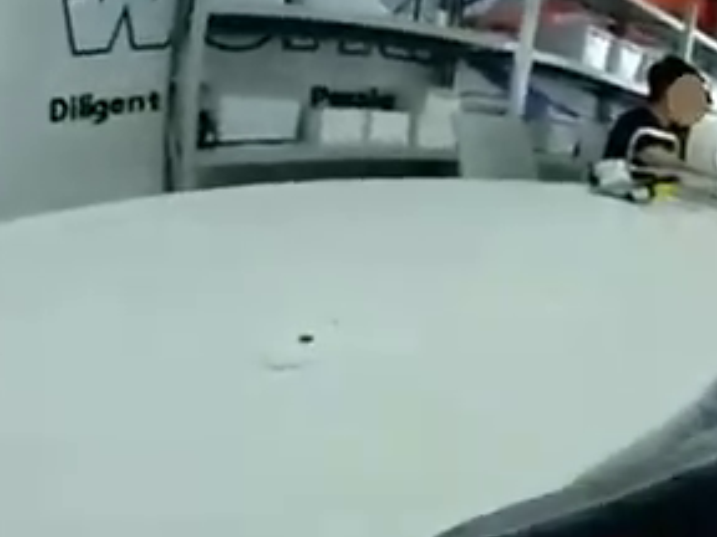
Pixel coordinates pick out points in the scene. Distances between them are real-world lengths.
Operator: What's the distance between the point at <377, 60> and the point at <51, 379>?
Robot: About 2.74 m apart.
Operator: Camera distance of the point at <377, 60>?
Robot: Maybe 2.72 m.
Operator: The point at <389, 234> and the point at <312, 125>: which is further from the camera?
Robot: That's the point at <312, 125>.
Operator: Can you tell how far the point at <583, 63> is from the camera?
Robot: The depth is 2.67 m.
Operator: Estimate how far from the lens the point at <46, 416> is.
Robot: Somewhere near 0.23 m.
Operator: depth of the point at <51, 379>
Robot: Maybe 0.27 m.
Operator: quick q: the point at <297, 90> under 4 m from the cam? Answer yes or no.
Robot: yes
